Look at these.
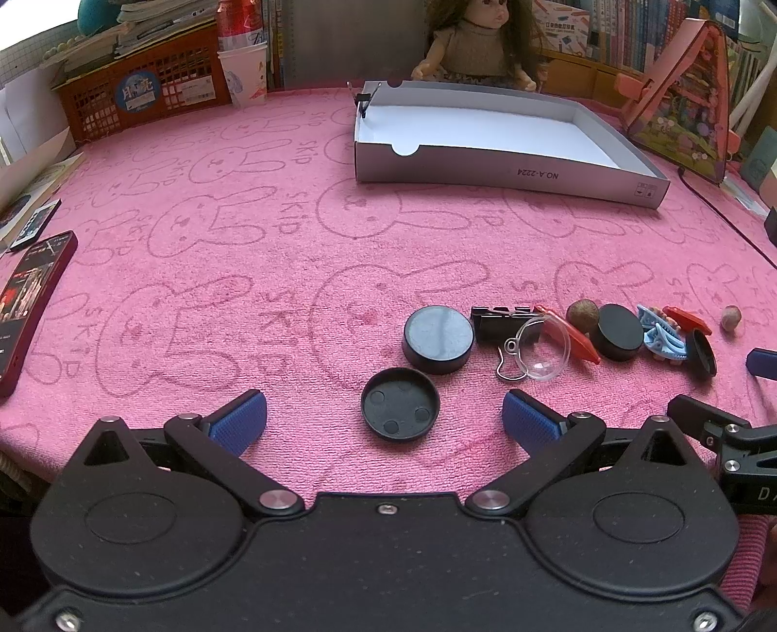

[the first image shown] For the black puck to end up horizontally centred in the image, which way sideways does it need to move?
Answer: left
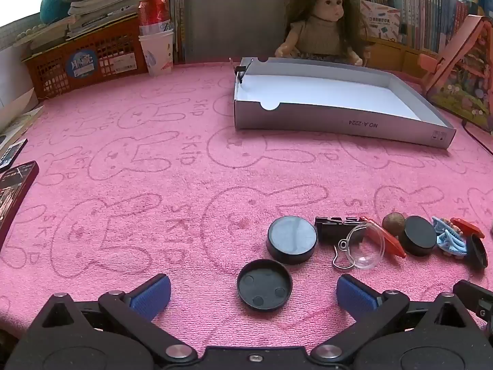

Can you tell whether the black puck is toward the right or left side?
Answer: right
